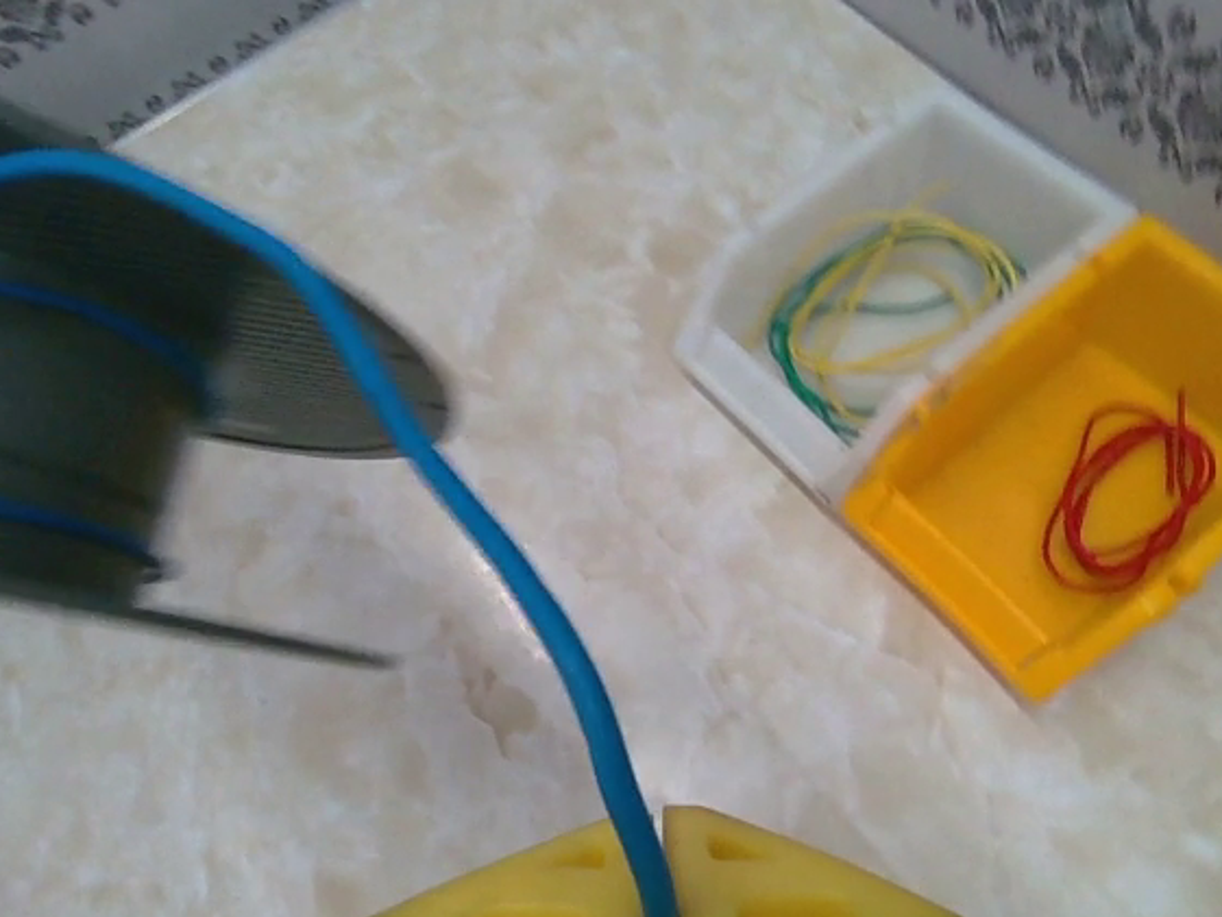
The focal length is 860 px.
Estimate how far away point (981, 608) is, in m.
0.363
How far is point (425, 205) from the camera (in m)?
0.546
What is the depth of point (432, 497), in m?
0.466
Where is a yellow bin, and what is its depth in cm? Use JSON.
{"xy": [1151, 321], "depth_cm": 39.5}
